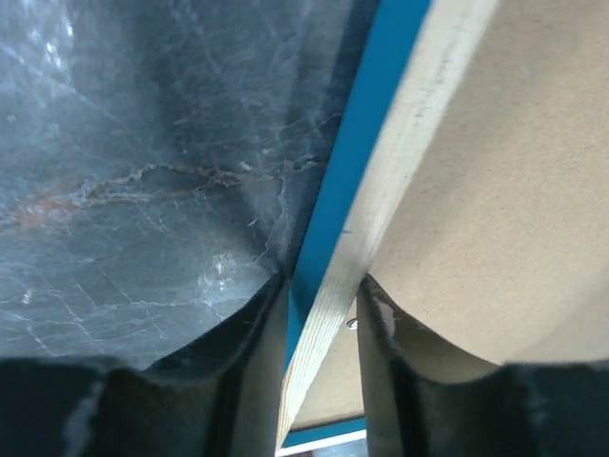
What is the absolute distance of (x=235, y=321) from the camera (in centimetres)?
9.7

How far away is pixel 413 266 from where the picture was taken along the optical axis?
15.9 cm

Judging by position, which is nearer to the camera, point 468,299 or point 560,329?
point 468,299

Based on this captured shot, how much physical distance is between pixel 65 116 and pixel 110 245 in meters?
0.041

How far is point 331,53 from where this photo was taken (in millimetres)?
95

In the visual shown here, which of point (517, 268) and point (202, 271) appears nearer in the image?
point (202, 271)

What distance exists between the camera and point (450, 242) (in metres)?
0.153

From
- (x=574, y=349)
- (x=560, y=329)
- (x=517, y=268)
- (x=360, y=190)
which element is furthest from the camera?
(x=574, y=349)

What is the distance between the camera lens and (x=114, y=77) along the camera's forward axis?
0.088m

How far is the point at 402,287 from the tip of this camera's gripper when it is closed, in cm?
3.9

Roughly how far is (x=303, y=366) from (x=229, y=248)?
0.213 ft

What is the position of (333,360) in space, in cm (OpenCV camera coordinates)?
(1.5, 6.7, 20.7)

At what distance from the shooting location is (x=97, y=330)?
0.485 ft

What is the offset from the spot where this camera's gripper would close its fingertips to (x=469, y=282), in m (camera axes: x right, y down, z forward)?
(0.067, 0.005, 0.029)

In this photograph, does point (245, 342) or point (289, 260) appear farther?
point (289, 260)

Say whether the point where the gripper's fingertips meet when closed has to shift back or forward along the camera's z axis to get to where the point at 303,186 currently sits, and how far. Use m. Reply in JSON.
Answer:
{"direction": "back", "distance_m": 0.027}

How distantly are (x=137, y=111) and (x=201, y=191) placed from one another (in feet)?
0.091

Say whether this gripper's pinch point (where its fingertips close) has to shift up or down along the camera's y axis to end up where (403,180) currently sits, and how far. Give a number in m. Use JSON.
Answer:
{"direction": "up", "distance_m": 0.032}

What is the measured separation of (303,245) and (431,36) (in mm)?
78

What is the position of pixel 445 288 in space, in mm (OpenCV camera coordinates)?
(62, 26, 176)

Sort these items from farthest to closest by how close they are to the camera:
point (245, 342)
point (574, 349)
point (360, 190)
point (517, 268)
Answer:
1. point (574, 349)
2. point (517, 268)
3. point (360, 190)
4. point (245, 342)

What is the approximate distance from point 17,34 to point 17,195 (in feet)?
0.131

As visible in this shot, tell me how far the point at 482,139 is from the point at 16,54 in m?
0.115

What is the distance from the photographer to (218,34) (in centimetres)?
8.7

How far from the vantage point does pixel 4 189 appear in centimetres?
10.0

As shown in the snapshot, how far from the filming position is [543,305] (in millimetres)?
220

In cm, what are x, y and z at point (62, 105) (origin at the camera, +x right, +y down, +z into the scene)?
(-5.1, -2.6, 8.9)
